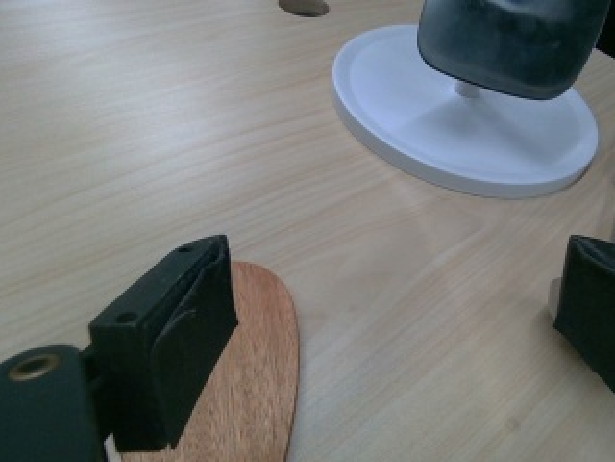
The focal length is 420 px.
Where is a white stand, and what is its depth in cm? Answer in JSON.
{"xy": [487, 143], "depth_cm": 28.4}
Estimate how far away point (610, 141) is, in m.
0.330
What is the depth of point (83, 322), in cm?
17.6
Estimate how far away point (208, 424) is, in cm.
15.2
